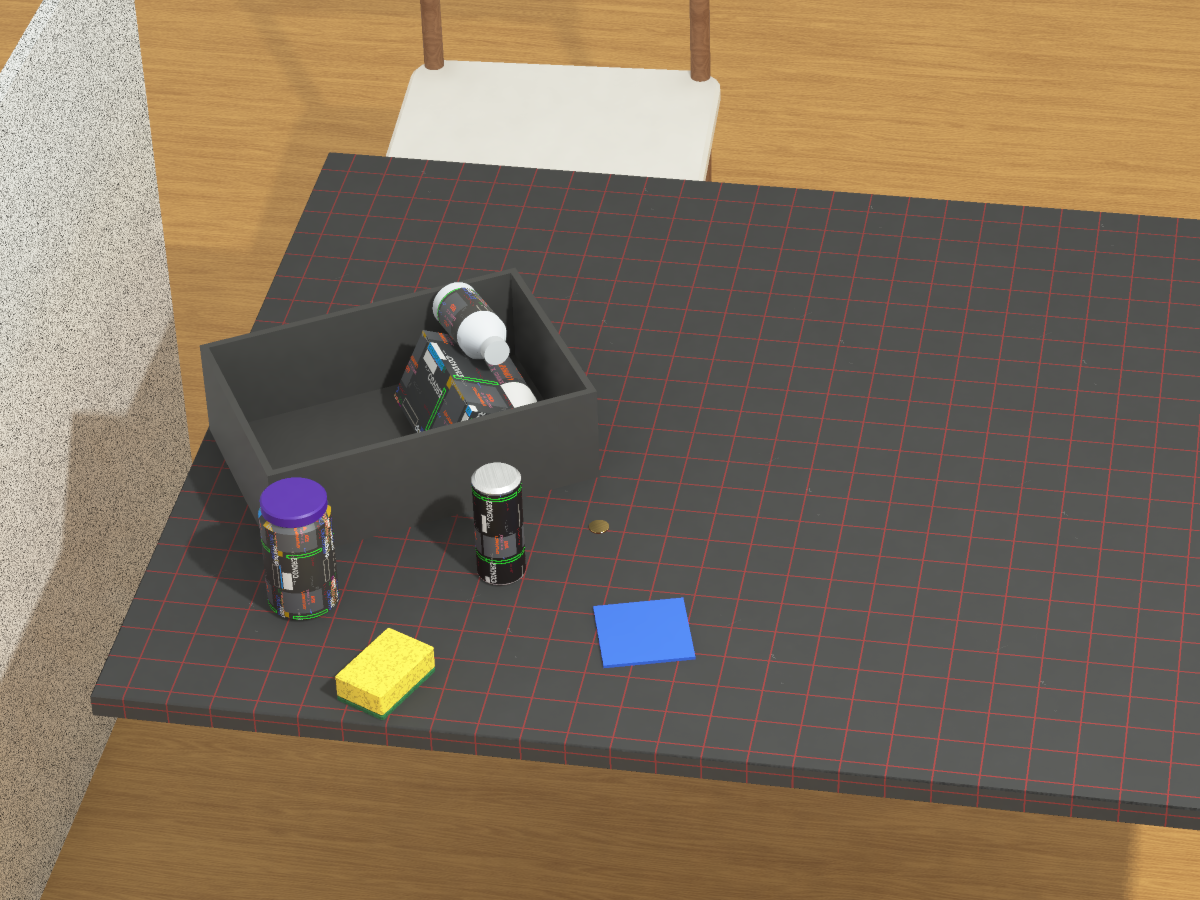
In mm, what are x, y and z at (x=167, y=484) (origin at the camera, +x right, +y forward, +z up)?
(-584, 4846, -47)

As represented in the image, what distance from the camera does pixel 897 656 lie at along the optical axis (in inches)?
148.79

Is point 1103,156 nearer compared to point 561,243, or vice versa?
point 561,243

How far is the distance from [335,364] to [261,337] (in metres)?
0.104

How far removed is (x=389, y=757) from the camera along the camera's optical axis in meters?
4.635

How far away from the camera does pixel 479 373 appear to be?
13.252 ft

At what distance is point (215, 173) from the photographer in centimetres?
573.0

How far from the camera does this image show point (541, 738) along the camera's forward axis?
3.695m

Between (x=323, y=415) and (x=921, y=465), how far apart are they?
0.689m

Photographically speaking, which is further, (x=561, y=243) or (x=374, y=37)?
(x=374, y=37)

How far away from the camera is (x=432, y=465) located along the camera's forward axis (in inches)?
154.92

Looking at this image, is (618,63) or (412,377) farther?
(618,63)

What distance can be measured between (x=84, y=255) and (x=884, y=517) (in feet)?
3.562

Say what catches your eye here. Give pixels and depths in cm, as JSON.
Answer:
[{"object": "can", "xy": [498, 523], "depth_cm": 383.2}, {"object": "sponge", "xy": [385, 673], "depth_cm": 372.9}]

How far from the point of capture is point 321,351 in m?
4.109

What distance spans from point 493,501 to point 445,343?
316mm

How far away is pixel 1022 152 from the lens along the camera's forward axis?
5.710m

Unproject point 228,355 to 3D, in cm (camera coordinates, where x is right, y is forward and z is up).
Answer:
(-42.0, 406.4, 10.7)
